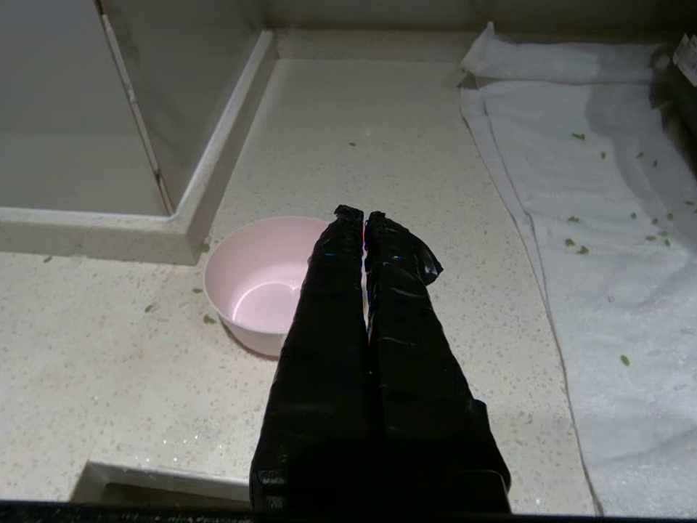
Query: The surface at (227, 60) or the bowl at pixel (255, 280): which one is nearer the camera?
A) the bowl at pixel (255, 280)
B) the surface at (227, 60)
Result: A)
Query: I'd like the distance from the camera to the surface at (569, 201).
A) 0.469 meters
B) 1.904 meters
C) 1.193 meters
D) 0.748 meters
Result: A)
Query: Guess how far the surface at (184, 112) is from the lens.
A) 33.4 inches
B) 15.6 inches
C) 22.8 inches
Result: B)
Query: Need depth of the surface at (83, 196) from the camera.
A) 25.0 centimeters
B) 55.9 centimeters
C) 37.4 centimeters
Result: C)
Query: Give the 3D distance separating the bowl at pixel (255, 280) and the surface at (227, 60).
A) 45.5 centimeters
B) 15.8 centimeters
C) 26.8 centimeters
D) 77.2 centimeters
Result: C)
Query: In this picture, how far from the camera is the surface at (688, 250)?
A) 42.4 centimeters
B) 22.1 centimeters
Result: A)
